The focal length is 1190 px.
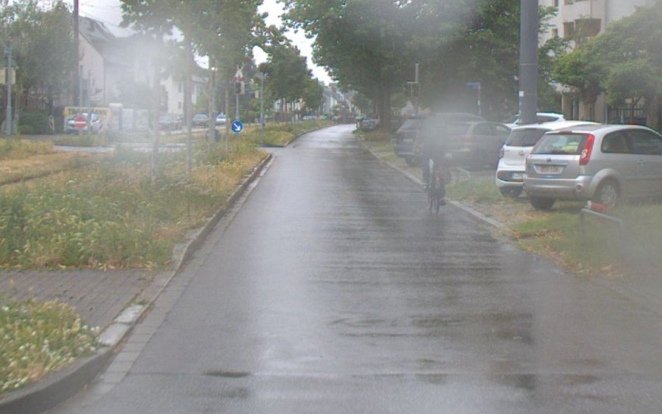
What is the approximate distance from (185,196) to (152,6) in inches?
121

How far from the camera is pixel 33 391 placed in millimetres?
5669

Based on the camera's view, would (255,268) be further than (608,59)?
No

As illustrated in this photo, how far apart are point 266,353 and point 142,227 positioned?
17.0ft

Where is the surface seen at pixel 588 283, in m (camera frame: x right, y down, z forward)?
(2.43, 0.69, 11.09)

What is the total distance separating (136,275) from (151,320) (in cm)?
221

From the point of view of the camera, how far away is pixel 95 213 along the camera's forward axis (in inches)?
553

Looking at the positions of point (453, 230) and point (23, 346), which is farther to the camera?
point (453, 230)

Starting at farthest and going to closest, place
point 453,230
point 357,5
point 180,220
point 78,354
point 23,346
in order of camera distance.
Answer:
point 357,5 > point 453,230 > point 180,220 > point 78,354 > point 23,346

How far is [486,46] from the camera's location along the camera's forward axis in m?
74.2

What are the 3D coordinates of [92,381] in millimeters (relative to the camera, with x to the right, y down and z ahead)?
(-1382, 962, 7179)

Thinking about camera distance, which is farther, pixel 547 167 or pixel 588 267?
pixel 547 167

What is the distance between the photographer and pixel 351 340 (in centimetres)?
827

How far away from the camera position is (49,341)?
709 cm

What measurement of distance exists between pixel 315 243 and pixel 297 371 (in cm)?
701

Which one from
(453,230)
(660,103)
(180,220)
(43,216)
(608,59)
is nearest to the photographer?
(43,216)

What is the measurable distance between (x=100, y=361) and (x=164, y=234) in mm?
6538

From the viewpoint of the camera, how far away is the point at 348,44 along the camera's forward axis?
76576 millimetres

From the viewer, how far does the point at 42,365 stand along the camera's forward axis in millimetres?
6797

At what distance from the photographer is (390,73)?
3102 inches

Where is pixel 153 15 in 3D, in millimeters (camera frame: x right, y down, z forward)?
(-2846, -2943, 19244)

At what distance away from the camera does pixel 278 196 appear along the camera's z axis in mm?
22221

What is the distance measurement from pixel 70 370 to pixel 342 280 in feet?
17.7
